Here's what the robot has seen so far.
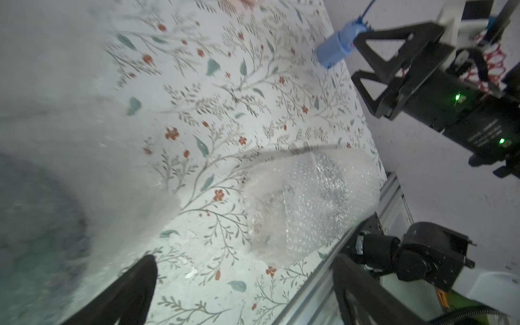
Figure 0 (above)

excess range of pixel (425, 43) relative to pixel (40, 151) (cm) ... 4.0
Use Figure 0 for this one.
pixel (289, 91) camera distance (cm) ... 36.2
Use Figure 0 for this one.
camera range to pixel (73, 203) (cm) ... 16.8
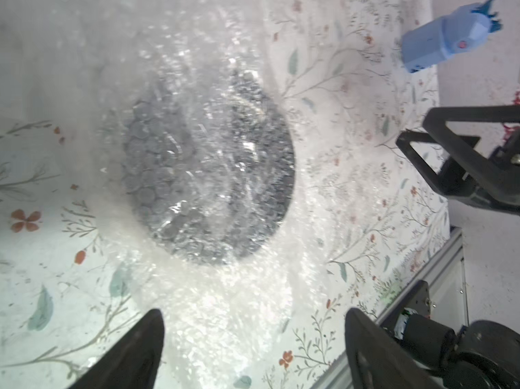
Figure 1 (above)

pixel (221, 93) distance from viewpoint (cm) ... 19.1
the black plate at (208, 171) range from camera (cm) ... 18.8
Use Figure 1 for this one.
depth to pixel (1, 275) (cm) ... 12.9
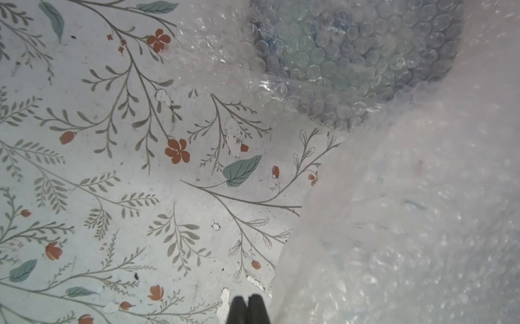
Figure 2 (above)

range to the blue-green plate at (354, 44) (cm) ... 18.2
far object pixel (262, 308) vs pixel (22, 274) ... pixel (22, 274)
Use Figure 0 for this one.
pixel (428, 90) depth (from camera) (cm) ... 21.8
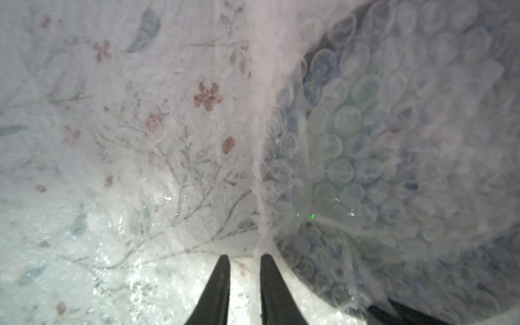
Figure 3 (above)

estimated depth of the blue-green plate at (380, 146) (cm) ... 8.9
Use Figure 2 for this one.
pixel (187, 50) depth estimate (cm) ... 17.3
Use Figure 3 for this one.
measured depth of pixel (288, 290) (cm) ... 7.0
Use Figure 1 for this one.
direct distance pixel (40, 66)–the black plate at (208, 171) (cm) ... 11.4
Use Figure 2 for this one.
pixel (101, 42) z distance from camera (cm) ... 16.8
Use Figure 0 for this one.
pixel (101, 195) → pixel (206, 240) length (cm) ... 12.0
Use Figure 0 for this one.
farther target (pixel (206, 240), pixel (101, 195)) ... pixel (206, 240)
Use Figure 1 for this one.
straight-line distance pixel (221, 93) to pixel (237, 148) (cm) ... 4.4
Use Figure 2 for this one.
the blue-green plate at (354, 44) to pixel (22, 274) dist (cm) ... 29.9
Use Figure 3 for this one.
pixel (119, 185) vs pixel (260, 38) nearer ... pixel (260, 38)
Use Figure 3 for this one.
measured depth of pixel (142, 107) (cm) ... 10.9
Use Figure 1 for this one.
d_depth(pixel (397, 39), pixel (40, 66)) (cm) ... 20.4
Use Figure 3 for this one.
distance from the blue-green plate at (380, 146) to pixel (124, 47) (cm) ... 14.8
